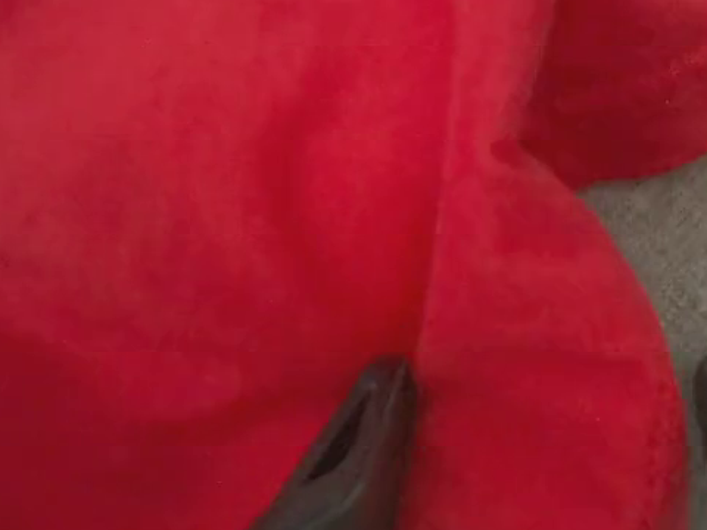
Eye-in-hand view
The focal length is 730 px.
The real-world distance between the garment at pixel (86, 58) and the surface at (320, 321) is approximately 5 centimeters.
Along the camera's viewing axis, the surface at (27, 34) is 13 centimeters out.
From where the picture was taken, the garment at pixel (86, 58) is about 12 centimeters away.
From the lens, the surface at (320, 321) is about 11 centimeters away.
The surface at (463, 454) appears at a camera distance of 10 centimeters.
